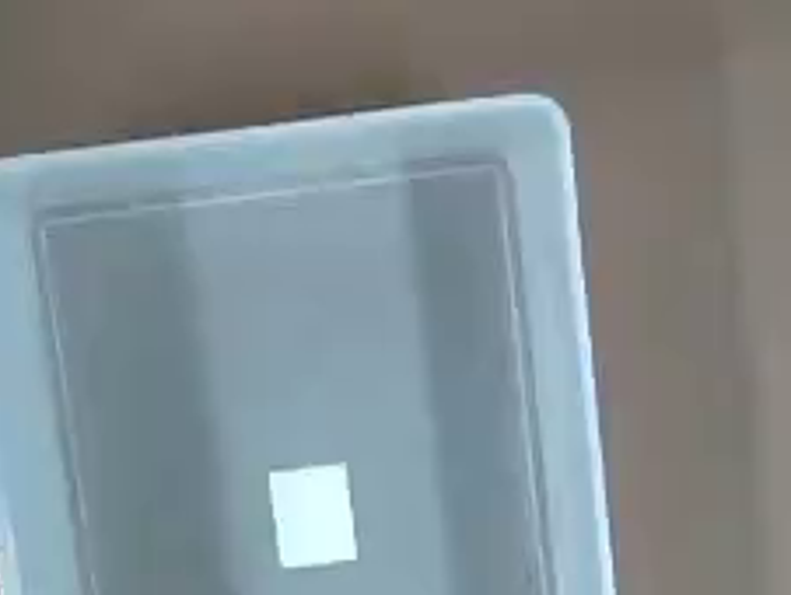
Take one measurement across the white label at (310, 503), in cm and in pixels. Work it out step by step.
Physical span ~ 4.6 cm
Endpoints: (306, 466), (318, 564)
Apparent span = sqrt((318 - 306)**2 + (564 - 466)**2) = 99 px
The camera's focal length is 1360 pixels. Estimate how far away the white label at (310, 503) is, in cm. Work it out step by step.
Distance = focal length * physical span / apparent span = 1360 * 4.6 / 99 = 63.2 cm
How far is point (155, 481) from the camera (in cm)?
62.5
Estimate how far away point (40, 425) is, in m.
0.591
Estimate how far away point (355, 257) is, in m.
0.611
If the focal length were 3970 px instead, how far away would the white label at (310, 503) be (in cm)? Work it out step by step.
Distance = focal length * physical span / apparent span = 3970 * 4.6 / 99 = 184.5 cm
